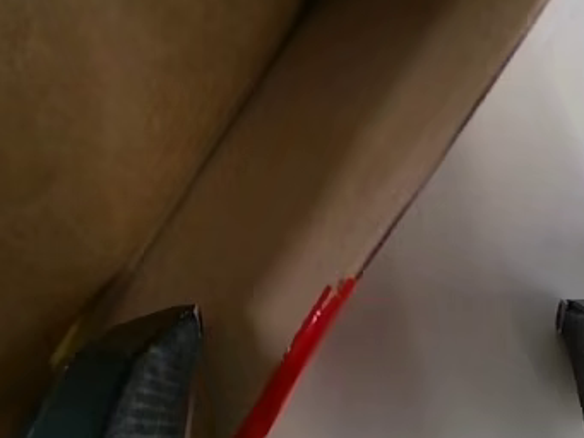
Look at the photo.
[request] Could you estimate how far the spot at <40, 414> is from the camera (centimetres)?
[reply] 6.7 cm
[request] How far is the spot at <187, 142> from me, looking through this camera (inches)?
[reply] 4.4 in
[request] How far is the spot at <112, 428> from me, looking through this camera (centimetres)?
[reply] 6.5 cm
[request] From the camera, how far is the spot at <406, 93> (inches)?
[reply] 3.4 in
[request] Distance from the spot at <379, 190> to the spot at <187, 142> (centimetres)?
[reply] 4.1 cm
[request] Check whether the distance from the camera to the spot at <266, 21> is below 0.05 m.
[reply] no
